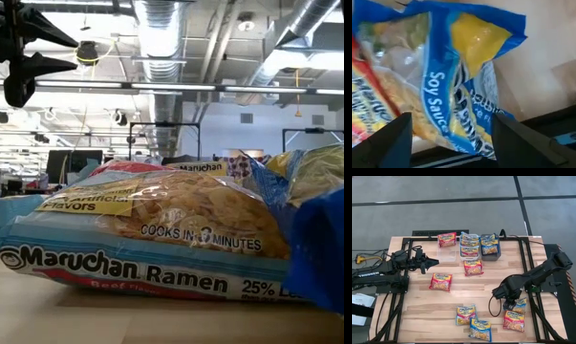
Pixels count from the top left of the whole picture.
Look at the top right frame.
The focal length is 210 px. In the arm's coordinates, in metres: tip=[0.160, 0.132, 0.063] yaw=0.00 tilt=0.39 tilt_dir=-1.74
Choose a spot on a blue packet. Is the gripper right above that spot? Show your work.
Blue packet: pixel (443, 72)
Where the gripper would land: (454, 98)
Error right in the picture ~ -0.006 m
Error up in the picture ~ 0.016 m
Picture right, in the arm's axes = (cos(yaw), sin(yaw)) = (cos(0.00), sin(0.00)) = (1.000, 0.000)
Picture up, in the arm's axes = (-sin(yaw), cos(yaw)) = (0.000, 1.000)
Move = error right * picture right + error up * picture up = -0.006 * (1.000, 0.000) + 0.016 * (0.000, 1.000) = (-0.006, 0.016) m
New position = tip + move = (0.160, 0.132) + (-0.006, 0.016) = (0.154, 0.148) m
Length of the move = sqrt((-0.006)**2 + 0.016**2) = 0.017 m
Lined up (within 0.02 m)? 0.017 < 0.02, so yes
